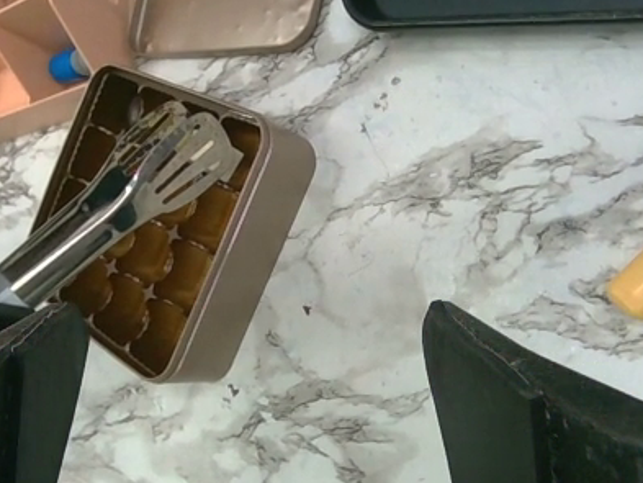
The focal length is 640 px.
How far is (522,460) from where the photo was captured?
9.1 centimetres

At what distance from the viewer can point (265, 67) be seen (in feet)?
1.534

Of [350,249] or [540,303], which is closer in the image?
[540,303]

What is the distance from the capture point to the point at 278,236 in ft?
1.404

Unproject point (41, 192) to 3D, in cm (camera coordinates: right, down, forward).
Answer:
(-26.0, -4.6, 57.8)

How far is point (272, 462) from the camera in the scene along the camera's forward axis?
414 mm

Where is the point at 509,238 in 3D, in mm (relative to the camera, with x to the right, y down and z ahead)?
(103, -2, 362)

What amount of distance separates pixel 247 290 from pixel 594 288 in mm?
207

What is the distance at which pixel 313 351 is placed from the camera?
0.411m

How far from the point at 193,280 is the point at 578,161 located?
24.1 cm

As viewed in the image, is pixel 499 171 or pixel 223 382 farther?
pixel 223 382

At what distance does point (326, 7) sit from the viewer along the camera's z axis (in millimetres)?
450

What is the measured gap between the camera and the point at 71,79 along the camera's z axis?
0.557m

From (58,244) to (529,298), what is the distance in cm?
25.4

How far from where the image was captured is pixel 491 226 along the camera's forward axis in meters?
0.368

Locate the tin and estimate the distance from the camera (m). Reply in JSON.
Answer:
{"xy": [239, 269], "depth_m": 0.407}

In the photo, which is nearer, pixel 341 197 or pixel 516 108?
pixel 516 108

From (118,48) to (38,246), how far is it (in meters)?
0.258
